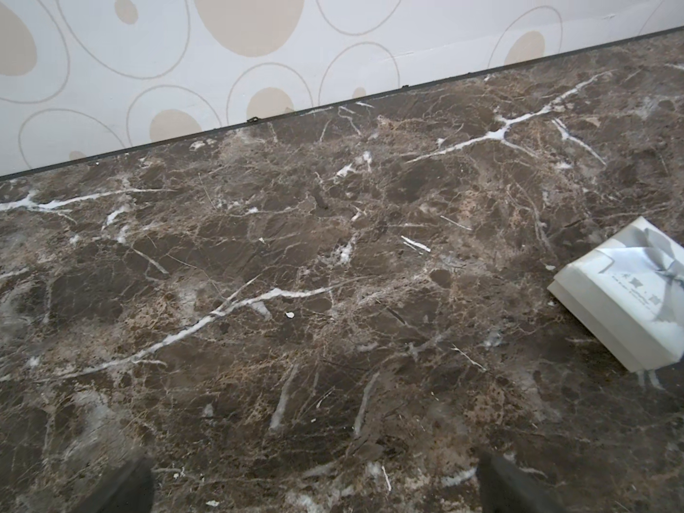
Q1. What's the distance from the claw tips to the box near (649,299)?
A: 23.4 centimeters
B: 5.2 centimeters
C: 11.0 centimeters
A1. A: 23.4 centimeters

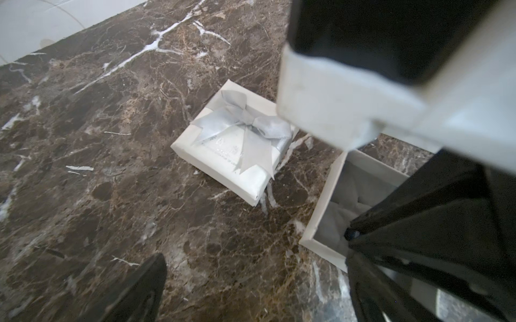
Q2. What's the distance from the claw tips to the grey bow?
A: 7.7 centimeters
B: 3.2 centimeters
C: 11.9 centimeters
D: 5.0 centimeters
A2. A: 7.7 centimeters

